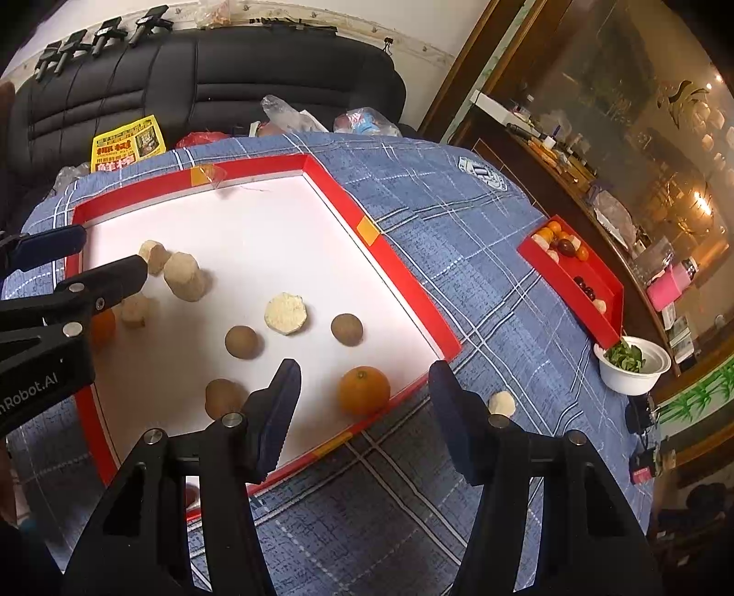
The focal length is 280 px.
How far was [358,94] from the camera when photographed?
0.939 meters

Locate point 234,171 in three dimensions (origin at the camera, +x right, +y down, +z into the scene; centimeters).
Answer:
(-13.2, -13.0, 24.5)

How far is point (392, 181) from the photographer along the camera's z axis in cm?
36.4

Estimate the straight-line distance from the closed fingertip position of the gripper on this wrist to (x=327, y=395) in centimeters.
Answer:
6.3

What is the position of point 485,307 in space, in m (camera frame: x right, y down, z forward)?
(0.133, 0.009, 0.287)

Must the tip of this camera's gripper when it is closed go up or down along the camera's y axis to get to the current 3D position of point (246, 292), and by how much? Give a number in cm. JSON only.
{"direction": "up", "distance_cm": 4.2}

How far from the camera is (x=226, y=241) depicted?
0.216 m

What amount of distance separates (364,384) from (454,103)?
1.417 meters

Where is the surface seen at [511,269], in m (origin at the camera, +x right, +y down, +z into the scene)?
(0.210, -0.042, 0.359)

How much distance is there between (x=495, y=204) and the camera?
45.5cm

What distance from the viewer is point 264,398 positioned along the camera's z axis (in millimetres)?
87

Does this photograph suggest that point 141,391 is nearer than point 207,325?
Yes

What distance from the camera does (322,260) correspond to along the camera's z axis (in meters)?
0.242

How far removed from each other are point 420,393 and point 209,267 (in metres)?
0.193

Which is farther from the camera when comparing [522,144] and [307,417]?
[522,144]

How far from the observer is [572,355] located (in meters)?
0.315

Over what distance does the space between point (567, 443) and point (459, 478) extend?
0.499ft

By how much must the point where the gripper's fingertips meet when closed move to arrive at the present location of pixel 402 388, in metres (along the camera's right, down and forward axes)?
(0.028, 0.030, 0.074)

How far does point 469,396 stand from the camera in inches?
3.48

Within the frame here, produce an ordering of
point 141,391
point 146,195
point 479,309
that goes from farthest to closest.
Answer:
point 479,309
point 146,195
point 141,391

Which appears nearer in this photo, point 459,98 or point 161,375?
point 161,375

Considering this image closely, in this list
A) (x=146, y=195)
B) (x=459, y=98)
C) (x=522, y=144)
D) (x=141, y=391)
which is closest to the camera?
(x=141, y=391)

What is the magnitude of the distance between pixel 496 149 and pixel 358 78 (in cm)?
61.5

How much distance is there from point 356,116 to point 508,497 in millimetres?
1009

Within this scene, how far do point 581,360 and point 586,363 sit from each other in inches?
0.74

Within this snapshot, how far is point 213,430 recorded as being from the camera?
0.222 feet

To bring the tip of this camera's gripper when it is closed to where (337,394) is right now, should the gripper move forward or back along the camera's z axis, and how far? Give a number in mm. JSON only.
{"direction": "forward", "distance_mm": 54}
